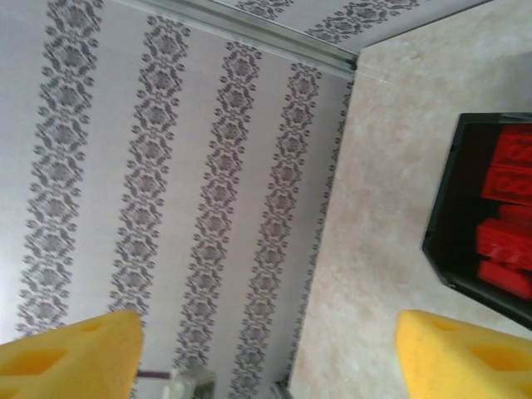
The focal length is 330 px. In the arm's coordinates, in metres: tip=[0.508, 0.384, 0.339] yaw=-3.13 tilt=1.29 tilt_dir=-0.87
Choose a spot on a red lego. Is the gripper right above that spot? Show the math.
Red lego: pixel (514, 282)
Spot straight below the gripper: right of the picture
Gap right in the picture ≈ -0.092 m
Gap up in the picture ≈ 0.040 m
Picture right, in the arm's axes = (cos(yaw), sin(yaw)) = (cos(-3.13), sin(-3.13)) = (-1.000, -0.012)
Picture up, in the arm's axes = (-sin(yaw), cos(yaw)) = (0.012, -1.000)
Move = gap right · picture right + gap up · picture up = -0.092 · (-1.000, -0.012) + 0.040 · (0.012, -1.000) = (0.092, -0.039) m
Target = tip + move = (0.508, 0.384) + (0.092, -0.039) = (0.600, 0.345) m
Distance to move = √(0.092² + (-0.039)²) = 0.100 m
Lined up (within 0.02 m)? 0.100 ≥ 0.02, so no
